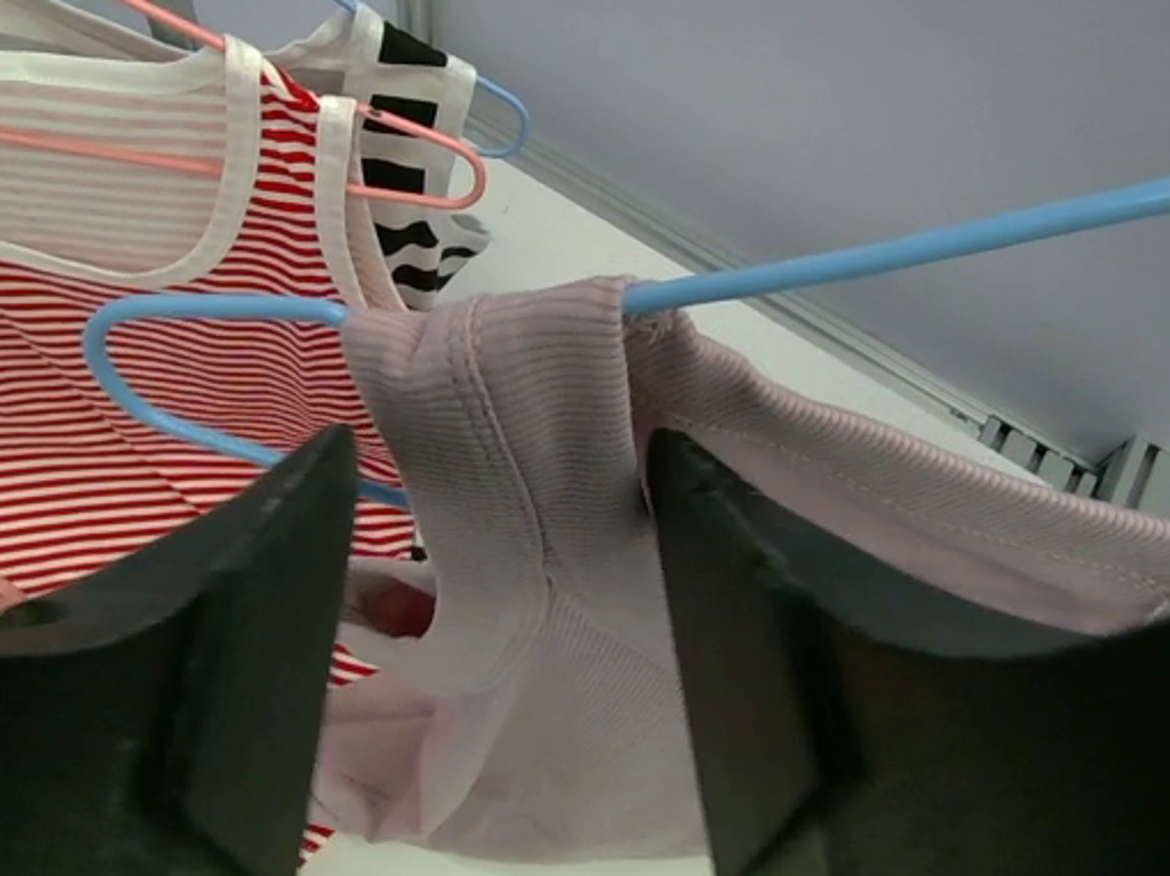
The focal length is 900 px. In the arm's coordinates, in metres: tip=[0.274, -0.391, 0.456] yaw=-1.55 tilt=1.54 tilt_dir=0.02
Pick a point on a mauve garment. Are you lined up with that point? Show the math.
Mauve garment: at (506, 670)
Where the gripper would land if lowered vertically: (511, 455)
Offset right in the picture ≈ 0.004 m
Offset up in the picture ≈ -0.015 m
Picture right, in the arm's axes = (cos(yaw), sin(yaw)) = (cos(-1.55), sin(-1.55)) = (0.021, -1.000)
Picture up, in the arm's axes = (-sin(yaw), cos(yaw)) = (1.000, 0.021)
Move = offset right × picture right + offset up × picture up = 0.004 × (0.021, -1.000) + (-0.015) × (1.000, 0.021) = (-0.015, -0.004) m
Goal = tip + move = (0.274, -0.391) + (-0.015, -0.004) = (0.259, -0.395) m
Length of the move = √((-0.015)² + (-0.004)²) = 0.016 m
Lined up (within 0.02 m)? 0.016 < 0.02, so yes
